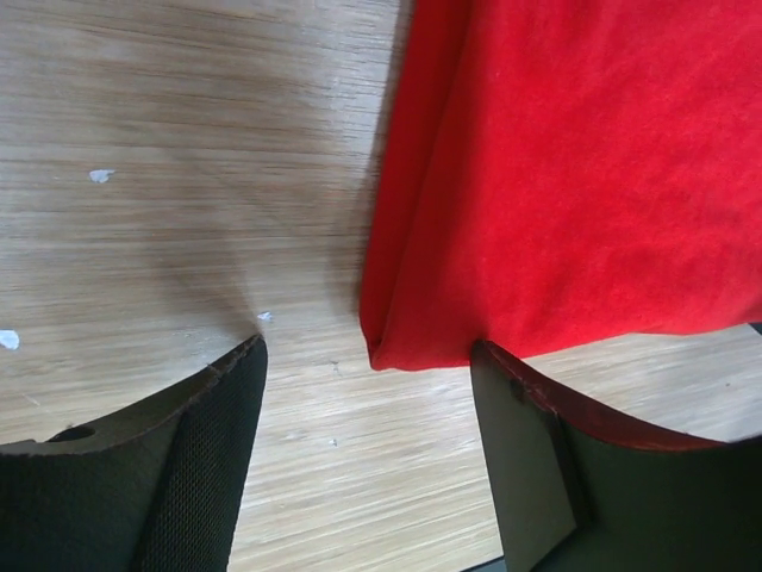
If the wrist camera were remounted upside down, on which side of the gripper would the small white scrap @ column 99, row 175 show up in its photos, left or right?
Answer: Right.
Annotating this image, I draw a line starting at the gripper and ending at the small white scrap @ column 99, row 175. Does it head left or right?
Answer: Left.
Is more or less of the red cloth @ column 569, row 187 found on the photo's right half than on its left half?
Answer: More.
